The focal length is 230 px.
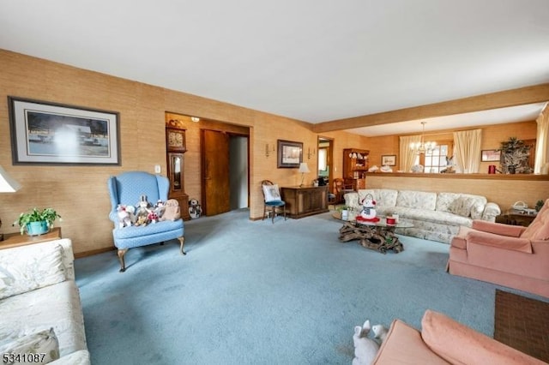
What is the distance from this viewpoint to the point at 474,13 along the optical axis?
6.37 feet

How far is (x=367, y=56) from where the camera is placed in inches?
107

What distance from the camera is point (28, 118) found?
2.78 meters

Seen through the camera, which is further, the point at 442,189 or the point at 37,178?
the point at 442,189

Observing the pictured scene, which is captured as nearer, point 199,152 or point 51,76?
point 51,76

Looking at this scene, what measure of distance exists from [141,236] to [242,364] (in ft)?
6.86

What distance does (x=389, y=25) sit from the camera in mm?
2117

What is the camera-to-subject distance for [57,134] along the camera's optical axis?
296 cm

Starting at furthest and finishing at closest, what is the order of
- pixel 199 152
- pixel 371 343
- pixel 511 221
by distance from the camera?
pixel 199 152 → pixel 511 221 → pixel 371 343

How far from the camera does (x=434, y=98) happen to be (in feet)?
14.0

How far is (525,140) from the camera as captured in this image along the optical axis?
6297mm

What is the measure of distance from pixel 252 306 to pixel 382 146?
28.5 ft

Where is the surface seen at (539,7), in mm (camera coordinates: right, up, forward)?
(2139, 1418, 1856)

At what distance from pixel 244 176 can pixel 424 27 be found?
5.64 m

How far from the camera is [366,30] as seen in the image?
220cm

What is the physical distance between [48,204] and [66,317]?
94.8 inches

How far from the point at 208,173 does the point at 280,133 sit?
213 cm

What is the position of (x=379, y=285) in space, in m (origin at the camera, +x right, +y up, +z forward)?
(1.12, -1.10, 2.45)

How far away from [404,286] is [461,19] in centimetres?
260

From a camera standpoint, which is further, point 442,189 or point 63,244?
point 442,189

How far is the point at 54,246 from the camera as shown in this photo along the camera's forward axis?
1731mm

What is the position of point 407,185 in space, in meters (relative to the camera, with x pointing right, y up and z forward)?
(2.97, -0.07, 5.12)

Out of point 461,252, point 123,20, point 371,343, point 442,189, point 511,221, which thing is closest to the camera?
point 371,343
